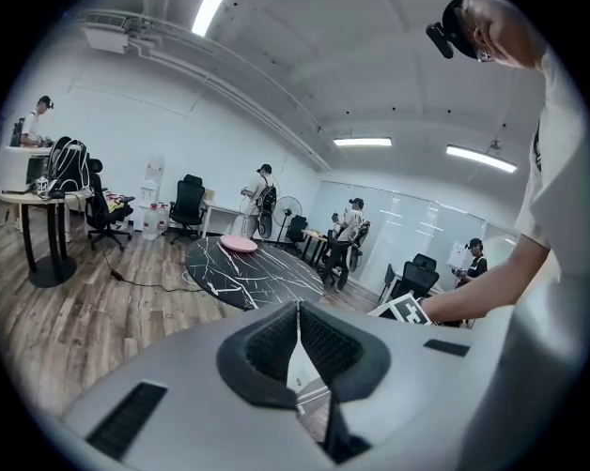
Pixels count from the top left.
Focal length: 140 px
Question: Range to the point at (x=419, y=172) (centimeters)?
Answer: 246.2 centimeters

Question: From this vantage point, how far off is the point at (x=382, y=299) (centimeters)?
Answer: 250.8 centimeters

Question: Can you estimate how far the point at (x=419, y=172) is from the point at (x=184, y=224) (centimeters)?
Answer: 486.3 centimeters

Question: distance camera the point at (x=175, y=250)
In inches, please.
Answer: 65.9 inches

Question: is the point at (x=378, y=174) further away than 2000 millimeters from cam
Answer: yes

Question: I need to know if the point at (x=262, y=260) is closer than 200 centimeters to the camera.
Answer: yes

